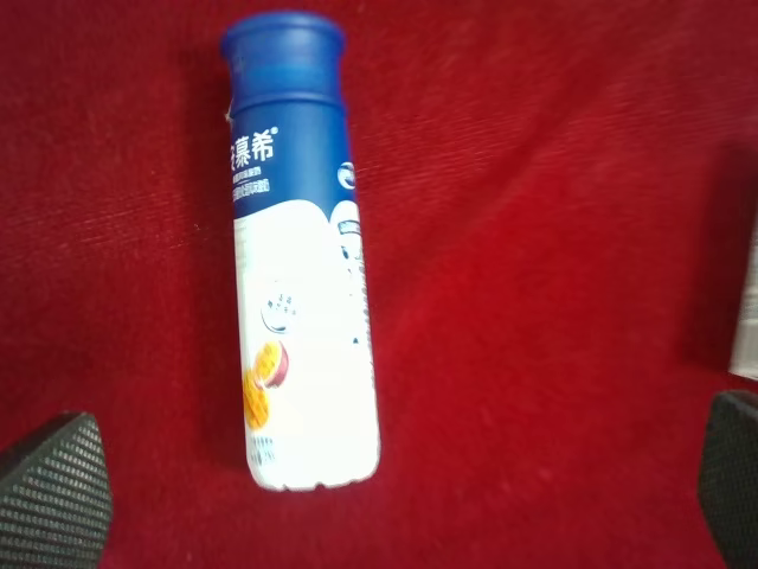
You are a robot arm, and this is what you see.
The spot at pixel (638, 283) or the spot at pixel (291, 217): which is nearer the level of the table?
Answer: spot at pixel (638, 283)
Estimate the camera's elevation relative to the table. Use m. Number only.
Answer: 0.308
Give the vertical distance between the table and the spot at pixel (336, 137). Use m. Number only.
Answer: 0.037
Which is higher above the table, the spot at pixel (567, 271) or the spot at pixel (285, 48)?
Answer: spot at pixel (285, 48)
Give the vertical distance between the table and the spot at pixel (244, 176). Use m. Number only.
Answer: 0.036
